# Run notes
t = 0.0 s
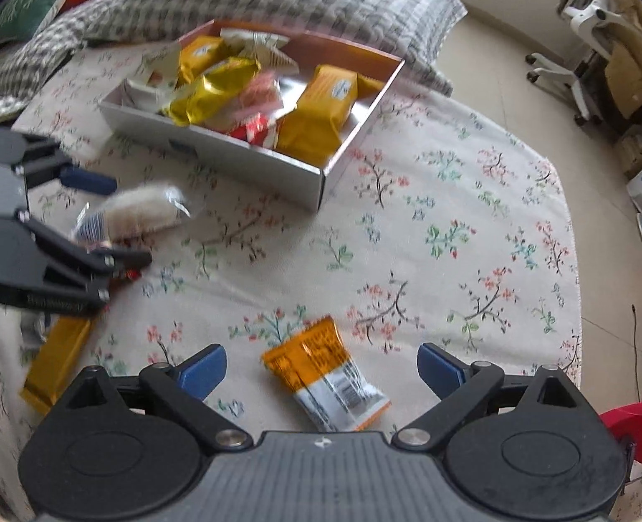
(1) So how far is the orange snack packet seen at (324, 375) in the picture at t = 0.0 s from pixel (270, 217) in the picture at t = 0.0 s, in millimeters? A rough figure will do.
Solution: 121 millimeters
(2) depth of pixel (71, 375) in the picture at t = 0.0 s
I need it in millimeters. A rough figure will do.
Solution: 162 millimeters
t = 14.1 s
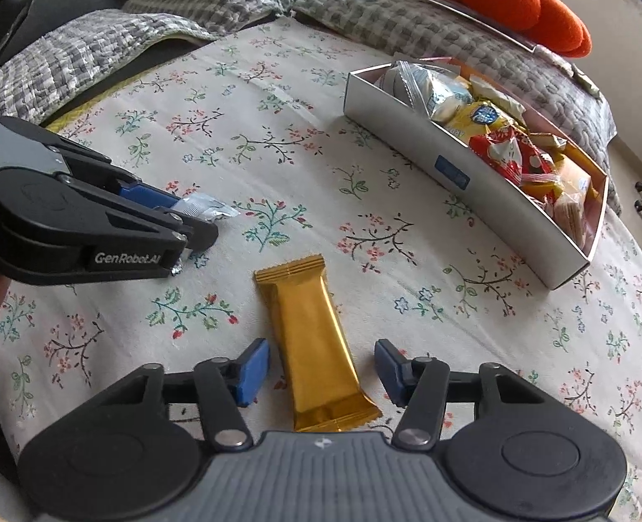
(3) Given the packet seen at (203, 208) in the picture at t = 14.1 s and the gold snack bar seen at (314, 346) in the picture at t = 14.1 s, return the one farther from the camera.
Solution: the packet
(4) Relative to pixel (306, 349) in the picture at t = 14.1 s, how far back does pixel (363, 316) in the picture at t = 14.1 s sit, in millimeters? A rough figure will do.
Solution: 25 millimeters
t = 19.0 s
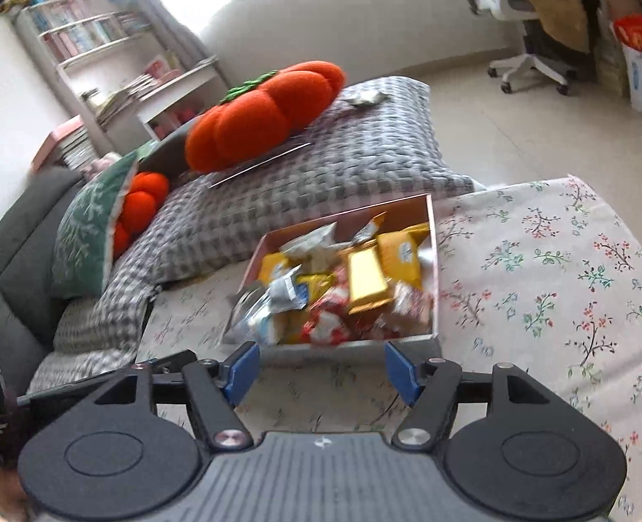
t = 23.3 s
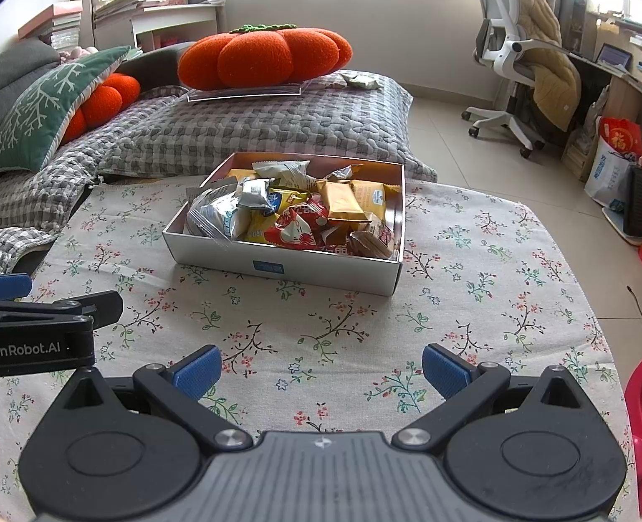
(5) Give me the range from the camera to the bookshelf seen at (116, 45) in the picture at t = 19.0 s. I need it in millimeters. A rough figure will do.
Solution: 1379 millimeters
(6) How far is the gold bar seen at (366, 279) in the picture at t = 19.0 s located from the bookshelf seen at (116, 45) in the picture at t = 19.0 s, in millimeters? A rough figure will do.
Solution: 2352 millimeters
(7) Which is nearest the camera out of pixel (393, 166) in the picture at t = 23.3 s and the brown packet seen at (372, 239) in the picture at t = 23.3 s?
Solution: the brown packet seen at (372, 239) in the picture at t = 23.3 s
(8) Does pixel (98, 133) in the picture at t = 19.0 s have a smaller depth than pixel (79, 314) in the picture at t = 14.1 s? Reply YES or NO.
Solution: NO
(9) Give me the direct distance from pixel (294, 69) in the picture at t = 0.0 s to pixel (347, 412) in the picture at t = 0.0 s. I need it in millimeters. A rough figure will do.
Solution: 324 millimeters
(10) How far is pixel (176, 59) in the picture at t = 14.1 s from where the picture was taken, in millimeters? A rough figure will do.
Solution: 322 millimeters
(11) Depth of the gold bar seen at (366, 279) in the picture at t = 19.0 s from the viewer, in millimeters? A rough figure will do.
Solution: 286 millimeters
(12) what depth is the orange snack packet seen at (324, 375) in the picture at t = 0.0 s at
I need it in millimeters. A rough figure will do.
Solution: 176 millimeters
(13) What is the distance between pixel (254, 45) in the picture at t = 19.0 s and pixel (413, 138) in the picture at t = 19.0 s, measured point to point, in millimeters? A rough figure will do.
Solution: 1935 millimeters
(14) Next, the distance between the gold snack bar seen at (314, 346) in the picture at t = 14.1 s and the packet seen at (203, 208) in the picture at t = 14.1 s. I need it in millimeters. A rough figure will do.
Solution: 107 millimeters
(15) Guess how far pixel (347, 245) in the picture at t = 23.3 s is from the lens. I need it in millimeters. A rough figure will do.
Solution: 288 millimeters
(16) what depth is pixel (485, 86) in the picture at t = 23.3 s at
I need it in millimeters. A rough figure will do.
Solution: 1850 millimeters
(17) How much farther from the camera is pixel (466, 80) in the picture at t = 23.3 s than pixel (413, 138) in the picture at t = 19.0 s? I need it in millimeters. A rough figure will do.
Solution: 1387 millimeters
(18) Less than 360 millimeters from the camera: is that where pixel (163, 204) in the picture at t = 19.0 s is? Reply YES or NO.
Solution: NO
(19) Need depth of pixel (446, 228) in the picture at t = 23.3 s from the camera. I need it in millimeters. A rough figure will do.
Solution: 383 millimeters
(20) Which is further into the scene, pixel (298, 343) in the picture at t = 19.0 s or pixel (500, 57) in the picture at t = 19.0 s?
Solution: pixel (500, 57) in the picture at t = 19.0 s
